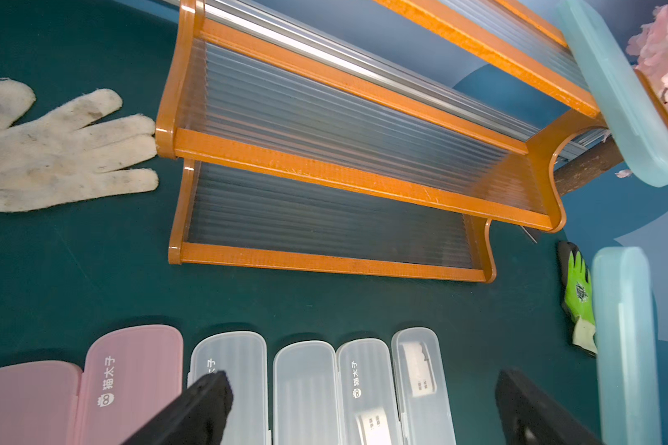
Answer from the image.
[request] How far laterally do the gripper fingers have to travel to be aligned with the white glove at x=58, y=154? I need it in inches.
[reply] Left: 12.7 in
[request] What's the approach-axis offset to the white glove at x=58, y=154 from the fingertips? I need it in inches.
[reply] 9.0 in
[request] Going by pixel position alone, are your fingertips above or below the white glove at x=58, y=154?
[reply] Below
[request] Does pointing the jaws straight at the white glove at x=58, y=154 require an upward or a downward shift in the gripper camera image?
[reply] Up
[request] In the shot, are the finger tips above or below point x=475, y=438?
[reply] Above
